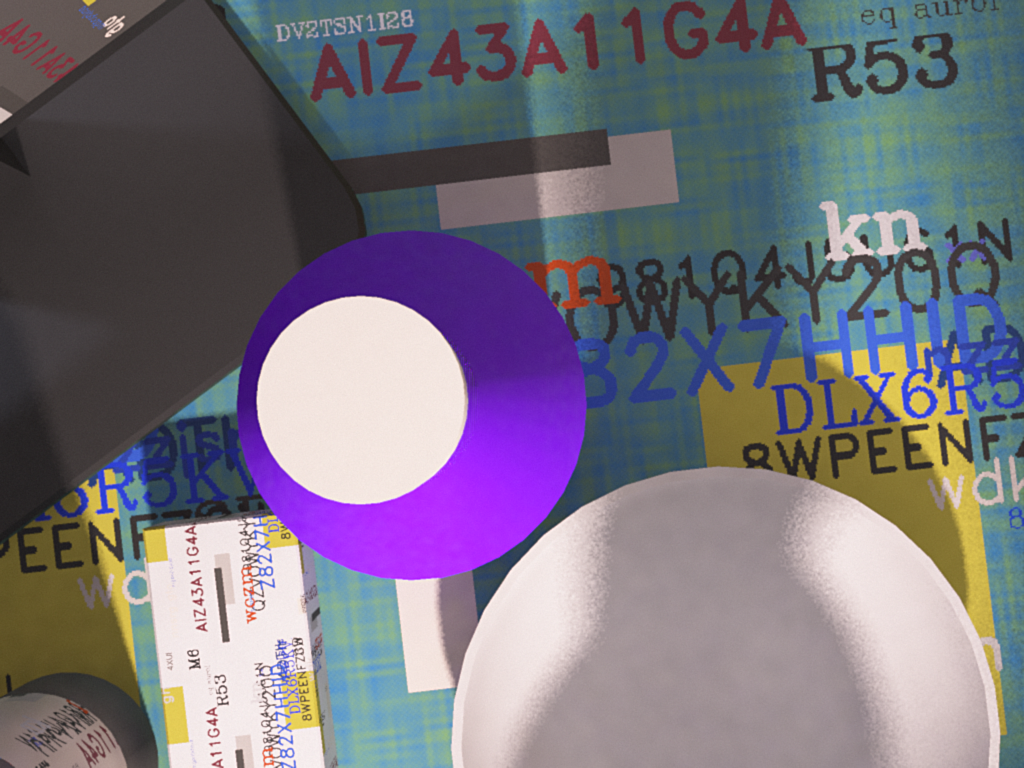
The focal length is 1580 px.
**Question:** Depth estimate for the spot at pixel (306, 579), please. Give it in mm.
**Answer:** around 504 millimeters

**Question:** Between the bottle at pixel (405, 404) and the spot at pixel (709, 650), which is at greater depth?
**Answer:** the spot at pixel (709, 650)

**Question:** Between the spot at pixel (850, 332) and the spot at pixel (293, 370), which is at greater depth?
**Answer:** the spot at pixel (850, 332)

**Question:** i need the depth for the spot at pixel (910, 640)
Give it in mm.
**Answer:** around 508 millimeters

**Question:** Distance of the spot at pixel (306, 189) from the lens? Give it in mm.
**Answer:** around 521 millimeters

